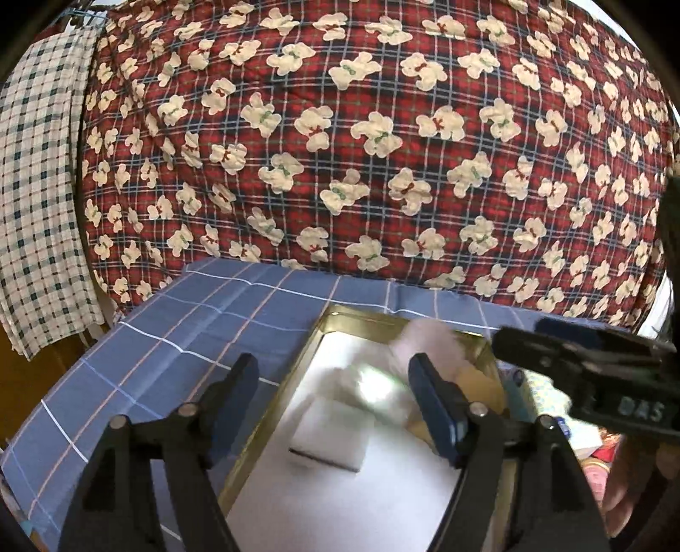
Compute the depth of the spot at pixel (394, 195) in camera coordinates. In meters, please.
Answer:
0.378 m
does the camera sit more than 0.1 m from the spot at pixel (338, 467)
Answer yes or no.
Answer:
yes
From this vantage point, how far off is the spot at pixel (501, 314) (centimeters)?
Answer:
40.2 cm
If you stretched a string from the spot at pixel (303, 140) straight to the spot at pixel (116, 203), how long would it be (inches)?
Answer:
21.0 in
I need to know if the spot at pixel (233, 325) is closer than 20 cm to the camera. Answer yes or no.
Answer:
no
